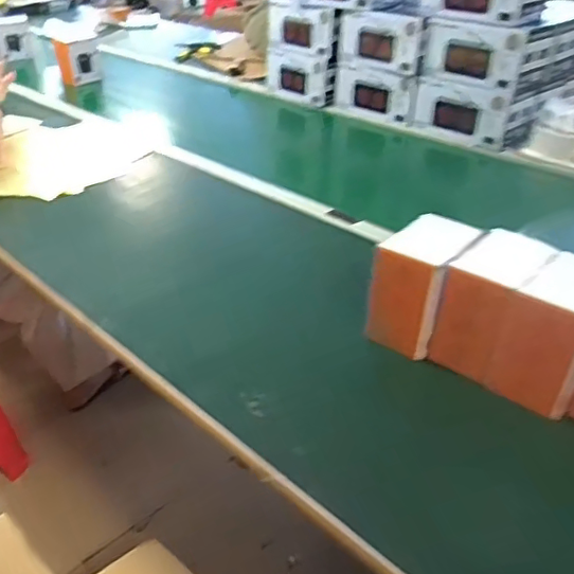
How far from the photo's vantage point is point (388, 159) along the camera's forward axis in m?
1.304

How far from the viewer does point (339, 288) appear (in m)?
0.884

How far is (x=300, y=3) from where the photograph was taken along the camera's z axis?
4.235 ft

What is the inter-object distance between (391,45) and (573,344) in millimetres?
853

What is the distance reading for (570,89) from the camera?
4.241 feet

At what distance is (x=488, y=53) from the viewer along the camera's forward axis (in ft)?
3.601

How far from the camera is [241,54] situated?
5.490 ft

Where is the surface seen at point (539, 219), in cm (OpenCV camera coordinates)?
(45.3, -12.0, 114.0)

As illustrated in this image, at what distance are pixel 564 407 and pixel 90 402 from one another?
48.00 inches

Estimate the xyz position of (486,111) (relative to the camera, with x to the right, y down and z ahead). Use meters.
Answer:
(0.352, -0.312, 1.124)

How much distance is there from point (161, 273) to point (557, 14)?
0.959 meters

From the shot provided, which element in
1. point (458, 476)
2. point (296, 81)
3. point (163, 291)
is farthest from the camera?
point (296, 81)

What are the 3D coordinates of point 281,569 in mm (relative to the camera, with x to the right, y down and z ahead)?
(-14, 544, 1124)

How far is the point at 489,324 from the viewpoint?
560mm

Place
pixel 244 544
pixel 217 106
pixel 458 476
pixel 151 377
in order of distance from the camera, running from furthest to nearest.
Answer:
pixel 217 106 > pixel 244 544 > pixel 458 476 > pixel 151 377

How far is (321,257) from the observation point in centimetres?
90.0

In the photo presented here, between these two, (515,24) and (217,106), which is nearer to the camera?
(515,24)

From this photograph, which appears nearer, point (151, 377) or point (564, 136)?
point (151, 377)

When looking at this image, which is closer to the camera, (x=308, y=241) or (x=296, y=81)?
(x=308, y=241)

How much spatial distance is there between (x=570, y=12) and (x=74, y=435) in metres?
1.435

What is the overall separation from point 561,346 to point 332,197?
98.1cm

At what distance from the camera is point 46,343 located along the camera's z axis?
139.7 centimetres

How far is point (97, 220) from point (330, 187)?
25.10 inches
